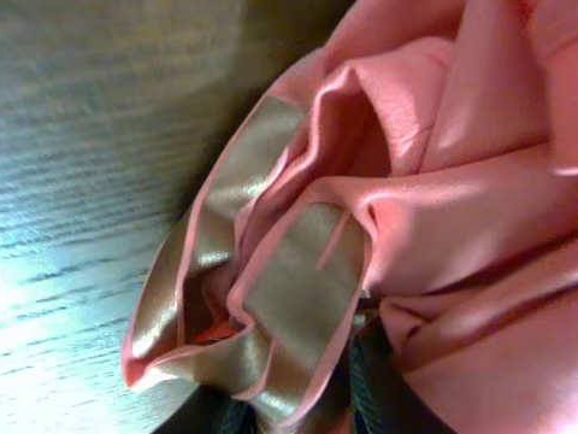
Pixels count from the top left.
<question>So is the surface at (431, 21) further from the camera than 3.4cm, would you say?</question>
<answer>Yes.</answer>
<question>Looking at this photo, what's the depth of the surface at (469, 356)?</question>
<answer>6.8cm.</answer>
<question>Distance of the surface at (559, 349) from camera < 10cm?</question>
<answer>Yes.</answer>
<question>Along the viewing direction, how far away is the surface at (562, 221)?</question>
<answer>6.7cm.</answer>
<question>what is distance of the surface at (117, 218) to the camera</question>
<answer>8.7cm.</answer>
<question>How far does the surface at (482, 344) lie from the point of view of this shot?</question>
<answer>6.8cm.</answer>
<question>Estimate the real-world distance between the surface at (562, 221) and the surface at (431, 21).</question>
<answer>4.3cm.</answer>
